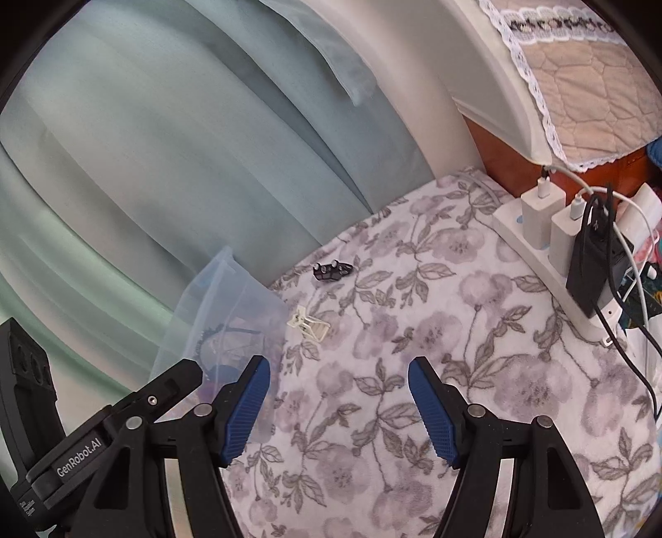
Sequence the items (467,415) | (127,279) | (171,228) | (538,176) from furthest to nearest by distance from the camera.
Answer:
(127,279) > (171,228) > (538,176) > (467,415)

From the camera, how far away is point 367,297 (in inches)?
13.48

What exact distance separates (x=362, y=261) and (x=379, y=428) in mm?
246

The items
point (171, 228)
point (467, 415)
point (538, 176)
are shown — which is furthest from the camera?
point (171, 228)

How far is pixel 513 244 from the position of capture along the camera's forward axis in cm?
21.9

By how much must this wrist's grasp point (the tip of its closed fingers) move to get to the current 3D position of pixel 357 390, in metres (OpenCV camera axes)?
(0.024, 0.075, 0.141)

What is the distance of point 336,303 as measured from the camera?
0.378m

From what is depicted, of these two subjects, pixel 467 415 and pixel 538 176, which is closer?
pixel 467 415

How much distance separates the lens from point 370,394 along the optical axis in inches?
10.04

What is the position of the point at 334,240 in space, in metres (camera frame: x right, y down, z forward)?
(-0.001, -0.093, 0.454)

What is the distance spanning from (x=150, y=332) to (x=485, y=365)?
0.620 metres

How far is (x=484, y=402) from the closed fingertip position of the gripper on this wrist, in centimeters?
14.5

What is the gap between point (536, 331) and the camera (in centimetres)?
17.1

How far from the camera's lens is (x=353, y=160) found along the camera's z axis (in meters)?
0.338

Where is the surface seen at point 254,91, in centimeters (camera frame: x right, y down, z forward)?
(-10.5, -26.0, 24.1)

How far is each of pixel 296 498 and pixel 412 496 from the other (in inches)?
5.75

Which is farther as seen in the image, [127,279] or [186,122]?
[127,279]

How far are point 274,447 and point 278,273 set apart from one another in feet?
1.116

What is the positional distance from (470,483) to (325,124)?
0.368m

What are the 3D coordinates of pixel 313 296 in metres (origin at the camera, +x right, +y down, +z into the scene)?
(-0.037, 0.008, 0.429)

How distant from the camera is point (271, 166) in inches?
12.77

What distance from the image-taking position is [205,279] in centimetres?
44.1

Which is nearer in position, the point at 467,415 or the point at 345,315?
the point at 467,415

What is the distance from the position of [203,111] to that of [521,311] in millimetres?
435

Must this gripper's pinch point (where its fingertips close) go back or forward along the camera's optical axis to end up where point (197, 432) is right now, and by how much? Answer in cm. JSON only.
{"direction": "back", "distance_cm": 6.9}

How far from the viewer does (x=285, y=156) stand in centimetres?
31.6

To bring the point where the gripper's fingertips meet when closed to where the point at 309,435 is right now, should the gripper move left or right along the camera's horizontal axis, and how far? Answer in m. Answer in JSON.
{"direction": "left", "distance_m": 0.032}
